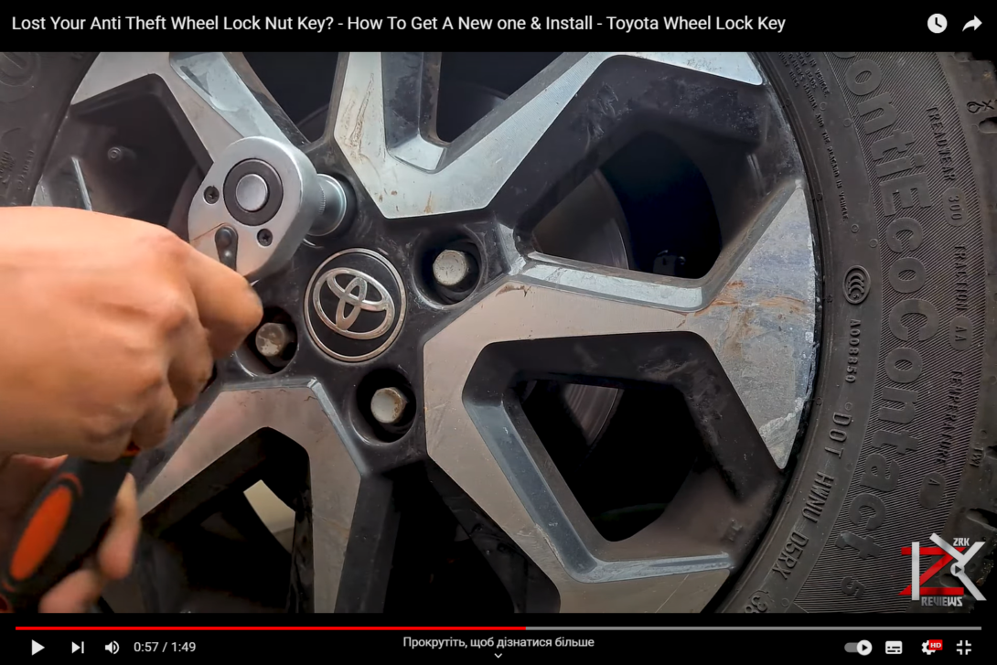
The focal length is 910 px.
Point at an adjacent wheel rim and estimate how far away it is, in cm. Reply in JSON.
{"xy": [501, 310], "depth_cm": 42.4}
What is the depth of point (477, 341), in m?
0.43
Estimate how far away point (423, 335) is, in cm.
44.0
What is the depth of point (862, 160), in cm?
39.1
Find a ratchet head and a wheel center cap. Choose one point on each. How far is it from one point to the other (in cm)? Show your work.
Ratchet head: at (263, 207), depth ≈ 41.3 cm
Wheel center cap: at (355, 305), depth ≈ 44.8 cm
Difference in the image plane ≈ 5.7 cm
Depth difference = 44.8 - 41.3 = 3.5 cm
Total distance = sqrt(difference in the image plane^2 + depth difference^2) = sqrt(5.7^2 + 3.5^2) = 6.7 cm
